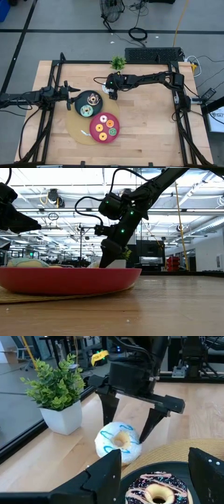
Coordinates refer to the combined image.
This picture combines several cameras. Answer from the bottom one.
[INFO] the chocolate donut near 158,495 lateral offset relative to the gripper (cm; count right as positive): 1.7
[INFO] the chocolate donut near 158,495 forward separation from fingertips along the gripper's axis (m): 0.083
